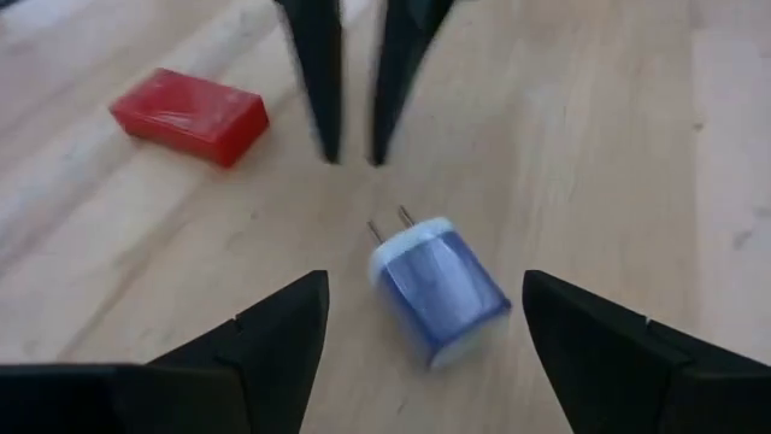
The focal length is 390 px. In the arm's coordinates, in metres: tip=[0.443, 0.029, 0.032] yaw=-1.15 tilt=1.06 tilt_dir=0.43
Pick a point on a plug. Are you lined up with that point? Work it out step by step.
Plug: at (440, 289)
Where the gripper would land if lowered vertically: (427, 285)
Offset right in the image ≈ 0.004 m
Offset up in the image ≈ -0.002 m
Image right, in the arm's axes = (cos(yaw), sin(yaw)) = (cos(-1.15), sin(-1.15)) = (0.408, -0.913)
Image up, in the arm's axes = (-sin(yaw), cos(yaw)) = (0.913, 0.408)
Move = offset right × image right + offset up × image up = 0.004 × (0.408, -0.913) + (-0.002) × (0.913, 0.408) = (0.000, -0.004) m
Goal = tip + move = (0.443, 0.029) + (0.000, -0.004) = (0.443, 0.025) m
Distance to move = √(0.000² + (-0.004)²) = 0.004 m
Lined up (within 0.02 m)? 0.004 < 0.02, so yes
